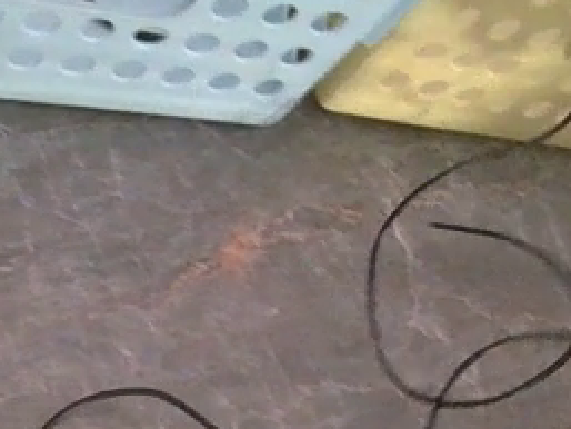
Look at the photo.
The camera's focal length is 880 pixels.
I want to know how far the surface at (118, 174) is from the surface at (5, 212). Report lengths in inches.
approximately 1.5 inches
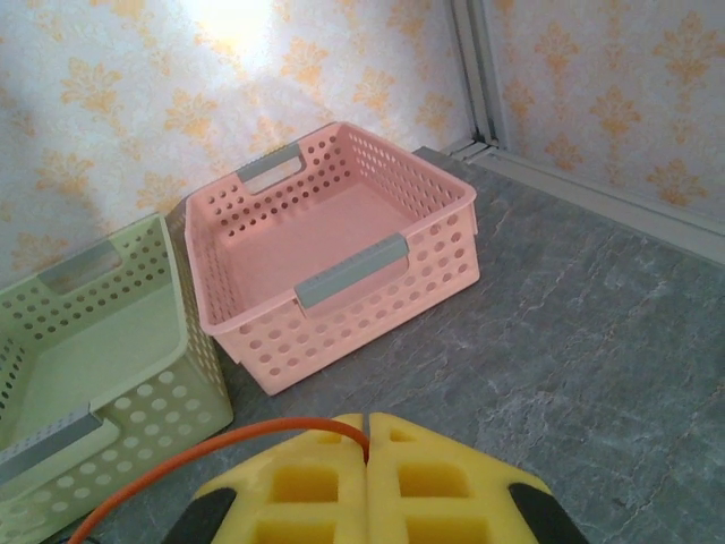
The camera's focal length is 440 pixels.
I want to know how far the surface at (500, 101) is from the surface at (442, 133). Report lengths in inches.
approximately 3.4 inches
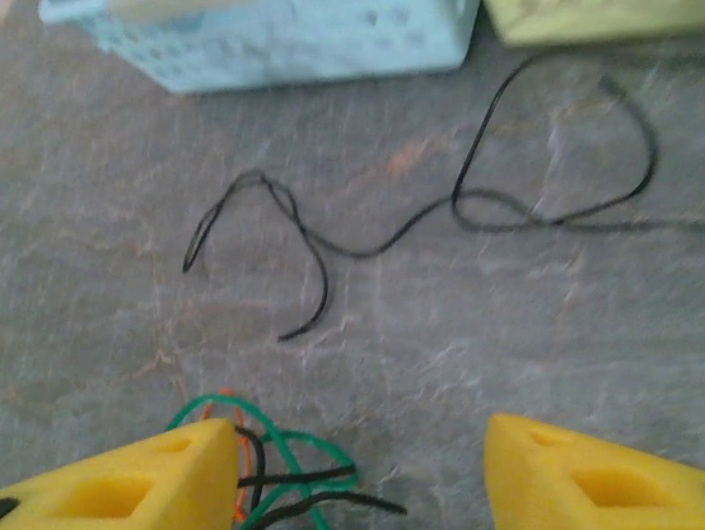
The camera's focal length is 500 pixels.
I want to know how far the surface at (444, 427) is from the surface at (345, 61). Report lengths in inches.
approximately 6.4 inches
